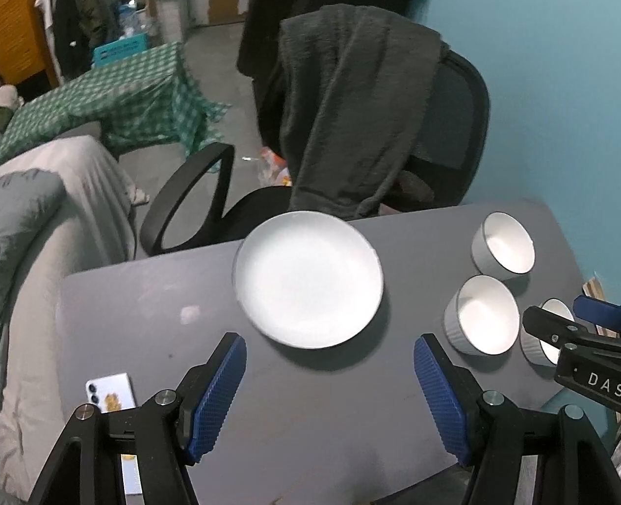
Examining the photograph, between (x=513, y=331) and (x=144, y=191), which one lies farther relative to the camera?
(x=144, y=191)

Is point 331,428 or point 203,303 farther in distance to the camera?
point 203,303

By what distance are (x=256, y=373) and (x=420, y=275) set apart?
246 mm

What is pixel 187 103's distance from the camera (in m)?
1.136

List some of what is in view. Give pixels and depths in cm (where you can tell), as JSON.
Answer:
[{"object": "white phone", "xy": [111, 391], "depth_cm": 26.8}, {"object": "office chair", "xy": [448, 124], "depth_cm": 44.4}, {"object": "blue wall", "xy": [576, 50]}, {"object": "white plate", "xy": [308, 279], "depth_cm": 35.7}, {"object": "small grey table", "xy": [321, 428], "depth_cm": 29.1}]

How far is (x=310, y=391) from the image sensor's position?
1.013 ft

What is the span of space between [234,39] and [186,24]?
458mm

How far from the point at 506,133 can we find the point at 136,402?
33.90 inches

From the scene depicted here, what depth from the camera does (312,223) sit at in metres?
0.365

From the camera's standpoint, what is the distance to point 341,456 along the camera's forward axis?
277 millimetres

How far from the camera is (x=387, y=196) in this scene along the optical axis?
0.622m

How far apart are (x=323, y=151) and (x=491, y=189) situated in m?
0.464

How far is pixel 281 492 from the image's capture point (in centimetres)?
25.1

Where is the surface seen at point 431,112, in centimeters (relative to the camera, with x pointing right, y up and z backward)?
(20.5, 24.4, -45.1)

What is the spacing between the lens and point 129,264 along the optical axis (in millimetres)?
346

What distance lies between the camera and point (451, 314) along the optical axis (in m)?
0.332

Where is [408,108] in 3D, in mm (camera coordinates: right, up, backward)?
(161, 243, -447)

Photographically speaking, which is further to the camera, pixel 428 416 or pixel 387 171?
pixel 387 171
